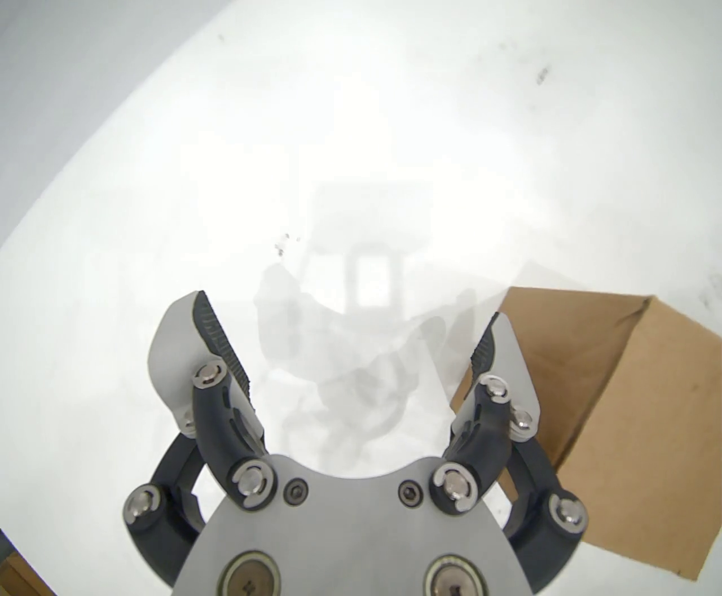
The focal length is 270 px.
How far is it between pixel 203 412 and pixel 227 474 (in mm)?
17

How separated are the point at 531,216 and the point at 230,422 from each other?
0.573ft

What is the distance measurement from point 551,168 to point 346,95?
123 millimetres

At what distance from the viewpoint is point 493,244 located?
0.152 m

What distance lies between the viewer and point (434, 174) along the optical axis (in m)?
0.150

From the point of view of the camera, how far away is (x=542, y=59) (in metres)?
0.140

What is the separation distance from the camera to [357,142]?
0.496 ft

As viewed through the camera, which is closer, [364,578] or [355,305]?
[364,578]

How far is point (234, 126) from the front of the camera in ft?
0.507

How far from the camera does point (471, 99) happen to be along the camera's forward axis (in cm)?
14.5

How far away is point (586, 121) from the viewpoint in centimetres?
14.1

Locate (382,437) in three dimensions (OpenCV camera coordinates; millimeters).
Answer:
(19, 82, 166)

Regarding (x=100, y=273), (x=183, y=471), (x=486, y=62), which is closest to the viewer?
(x=183, y=471)

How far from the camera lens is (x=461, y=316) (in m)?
0.157

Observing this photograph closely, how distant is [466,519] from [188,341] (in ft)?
0.285

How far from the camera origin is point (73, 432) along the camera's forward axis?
18.2cm

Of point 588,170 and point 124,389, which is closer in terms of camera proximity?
point 588,170

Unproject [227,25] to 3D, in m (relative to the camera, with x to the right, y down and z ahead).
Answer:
(-0.074, -0.167, 0.149)

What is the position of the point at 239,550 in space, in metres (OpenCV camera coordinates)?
(-0.022, 0.048, 0.050)

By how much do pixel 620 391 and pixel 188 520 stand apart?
0.129m

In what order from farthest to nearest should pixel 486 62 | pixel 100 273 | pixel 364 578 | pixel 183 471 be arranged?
1. pixel 100 273
2. pixel 486 62
3. pixel 183 471
4. pixel 364 578

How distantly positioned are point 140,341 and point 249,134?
5.81 inches

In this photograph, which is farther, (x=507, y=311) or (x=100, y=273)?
(x=100, y=273)
